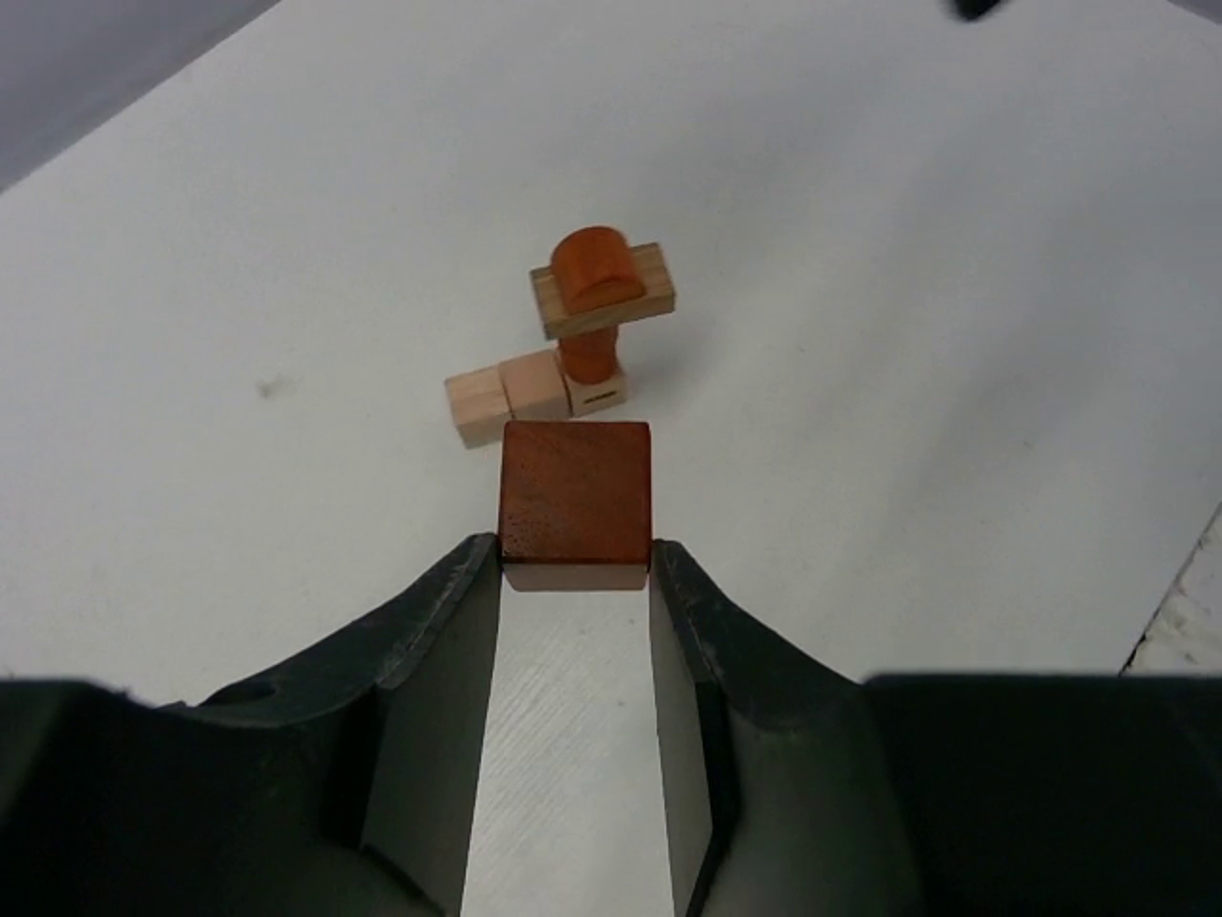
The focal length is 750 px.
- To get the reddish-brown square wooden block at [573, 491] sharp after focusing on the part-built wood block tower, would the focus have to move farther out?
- no
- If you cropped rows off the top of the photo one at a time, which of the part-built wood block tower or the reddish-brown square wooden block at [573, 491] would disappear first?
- the part-built wood block tower
